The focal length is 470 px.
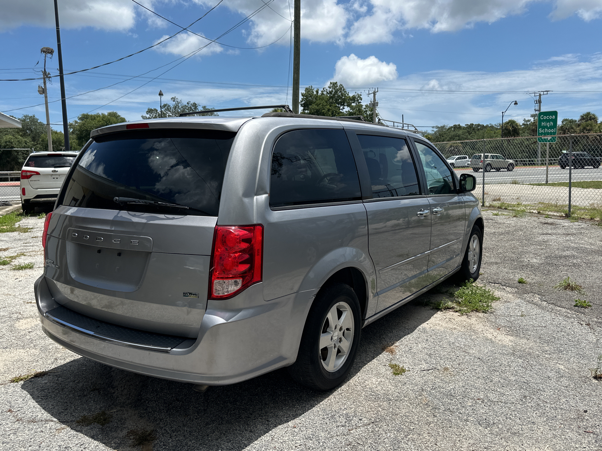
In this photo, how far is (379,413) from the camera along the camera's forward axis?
2904 mm

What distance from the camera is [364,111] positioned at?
210ft

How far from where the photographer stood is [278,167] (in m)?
2.78

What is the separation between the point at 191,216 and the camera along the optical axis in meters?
2.49

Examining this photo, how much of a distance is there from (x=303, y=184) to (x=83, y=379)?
213cm

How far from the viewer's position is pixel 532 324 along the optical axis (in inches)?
176

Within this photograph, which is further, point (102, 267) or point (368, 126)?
point (368, 126)

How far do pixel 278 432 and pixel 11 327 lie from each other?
3097 mm

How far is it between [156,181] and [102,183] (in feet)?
1.49

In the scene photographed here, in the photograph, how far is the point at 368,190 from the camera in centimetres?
348

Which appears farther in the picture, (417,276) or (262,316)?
(417,276)

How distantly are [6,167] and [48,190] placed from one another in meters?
57.7

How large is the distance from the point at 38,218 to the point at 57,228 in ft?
35.4

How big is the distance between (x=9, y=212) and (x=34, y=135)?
7135 cm

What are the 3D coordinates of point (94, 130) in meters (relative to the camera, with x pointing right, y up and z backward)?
(-1.40, 0.64, -3.17)

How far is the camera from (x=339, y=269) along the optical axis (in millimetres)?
2997

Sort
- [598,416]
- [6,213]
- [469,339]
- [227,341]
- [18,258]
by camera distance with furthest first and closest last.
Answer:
[6,213]
[18,258]
[469,339]
[598,416]
[227,341]

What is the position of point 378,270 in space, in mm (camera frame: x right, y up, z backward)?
(582, -336, -3506)

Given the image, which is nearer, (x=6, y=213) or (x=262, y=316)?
(x=262, y=316)

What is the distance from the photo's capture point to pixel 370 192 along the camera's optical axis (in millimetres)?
3502

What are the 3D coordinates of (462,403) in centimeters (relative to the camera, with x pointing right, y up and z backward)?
(104, -115, -303)

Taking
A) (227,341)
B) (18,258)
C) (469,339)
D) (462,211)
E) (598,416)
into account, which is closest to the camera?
(227,341)

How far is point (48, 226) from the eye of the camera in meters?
3.19
